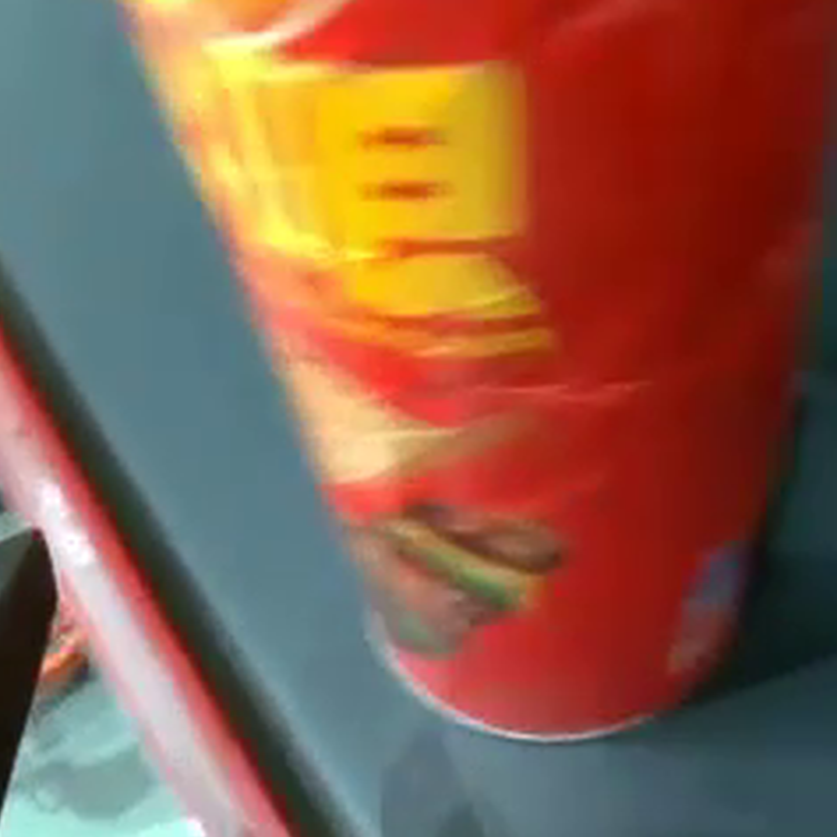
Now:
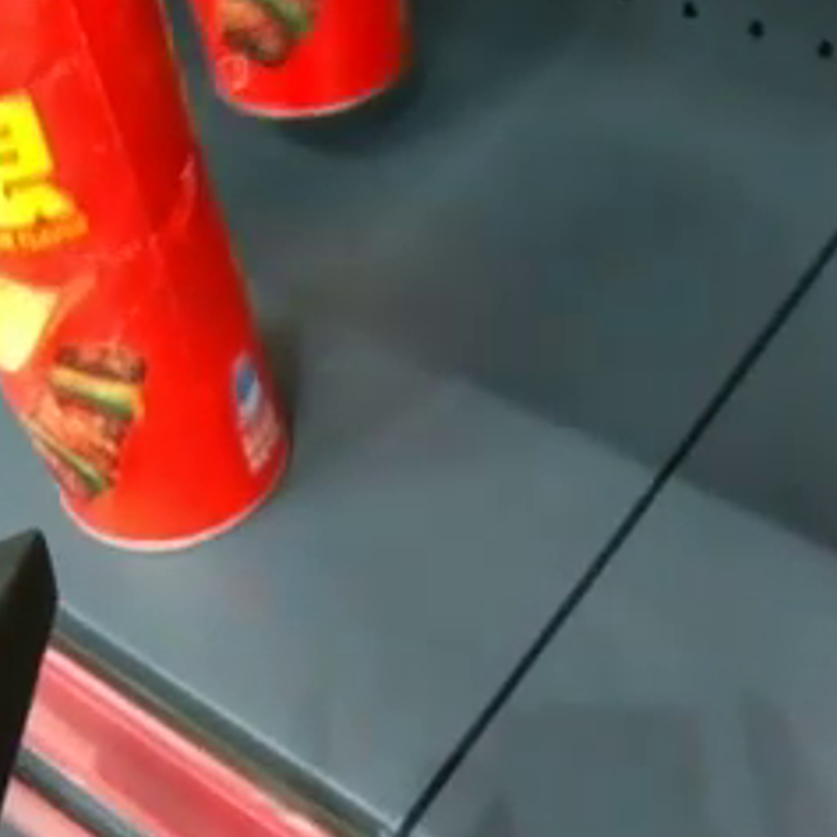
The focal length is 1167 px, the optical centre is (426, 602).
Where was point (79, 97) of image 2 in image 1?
[632, 95]
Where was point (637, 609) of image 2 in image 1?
out of view
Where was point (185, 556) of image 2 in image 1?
[528, 750]
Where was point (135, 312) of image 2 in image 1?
[582, 480]
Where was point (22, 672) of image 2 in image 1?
on the gripper
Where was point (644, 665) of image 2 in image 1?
out of view
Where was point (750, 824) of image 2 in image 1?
out of view
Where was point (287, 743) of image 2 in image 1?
out of view
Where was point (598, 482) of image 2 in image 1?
out of view
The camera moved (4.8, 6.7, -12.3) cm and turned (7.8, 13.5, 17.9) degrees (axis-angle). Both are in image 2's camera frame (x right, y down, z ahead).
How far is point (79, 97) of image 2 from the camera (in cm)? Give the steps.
Same point in image 1: (632, 95)
Lens distortion: small
Corrected for the turn = (632, 95) rotated by (-7.8, -13.5, -17.9) degrees = (222, 277)
Disparity in y = 277 - 97 = 180 px
Pixels from centre = 277 - 602 = -325 px
Depth = (focal length * move down - pixels from centre * move ahead) / disparity = (1167 * 6.7 - (-325) * (-12.3)) / 180 = (7818.9 - 3997.5) / 180 = 3821.4 / 180 = 21.2 cm
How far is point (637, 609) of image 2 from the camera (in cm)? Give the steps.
Same point in image 1: out of view, so can't triangulate
Depth ≈ 30.5 cm
